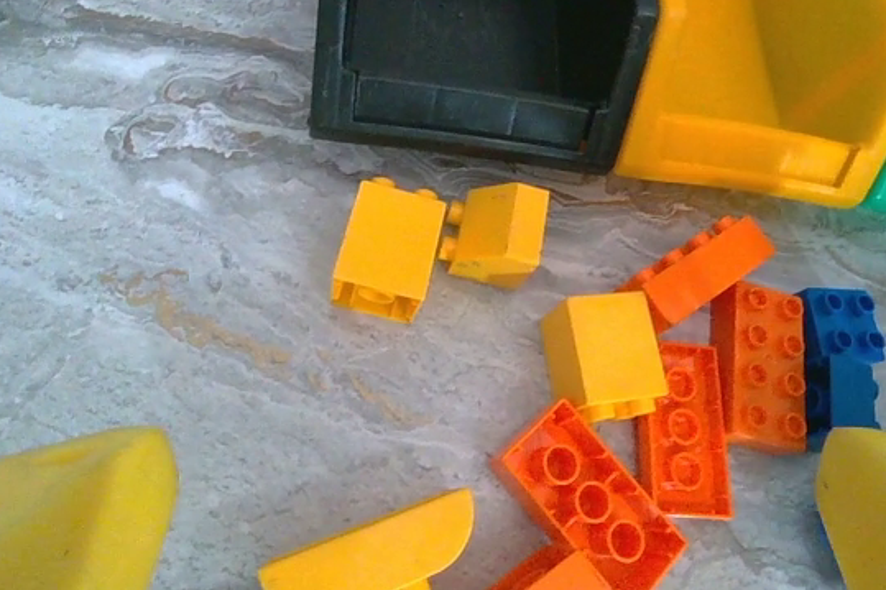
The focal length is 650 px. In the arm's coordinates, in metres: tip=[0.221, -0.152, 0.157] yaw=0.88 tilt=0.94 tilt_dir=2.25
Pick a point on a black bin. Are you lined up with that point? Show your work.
Black bin: pixel (487, 15)
Going straight down, the gripper lands at: (390, 506)
Gap right in the picture ≈ 0.033 m
Gap up in the picture ≈ 0.221 m
Picture right, in the arm's axes = (cos(yaw), sin(yaw)) = (cos(0.88), sin(0.88)) = (0.637, 0.771)
Picture up, in the arm's axes = (-sin(yaw), cos(yaw)) = (-0.771, 0.637)
Move = gap right × picture right + gap up × picture up = 0.033 × (0.637, 0.771) + 0.221 × (-0.771, 0.637) = (-0.149, 0.166) m
Goal = tip + move = (0.221, -0.152) + (-0.149, 0.166) = (0.072, 0.014) m
Distance to move = √((-0.149)² + 0.166²) = 0.223 m
Lined up (within 0.02 m)? 0.223 ≥ 0.02, so no
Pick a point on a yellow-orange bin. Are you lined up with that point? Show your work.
Yellow-orange bin: pixel (786, 66)
Going straight down, the gripper lands at: (390, 506)
Gap right in the picture ≈ 0.191 m
Gap up in the picture ≈ 0.213 m
Picture right, in the arm's axes = (cos(yaw), sin(yaw)) = (cos(0.88), sin(0.88)) = (0.637, 0.771)
Picture up, in the arm's axes = (-sin(yaw), cos(yaw)) = (-0.771, 0.637)
Move = gap right × picture right + gap up × picture up = 0.191 × (0.637, 0.771) + 0.213 × (-0.771, 0.637) = (-0.043, 0.283) m
Goal = tip + move = (0.221, -0.152) + (-0.043, 0.283) = (0.178, 0.131) m
Distance to move = √((-0.043)² + 0.283²) = 0.286 m
Lined up (within 0.02 m)? 0.286 ≥ 0.02, so no
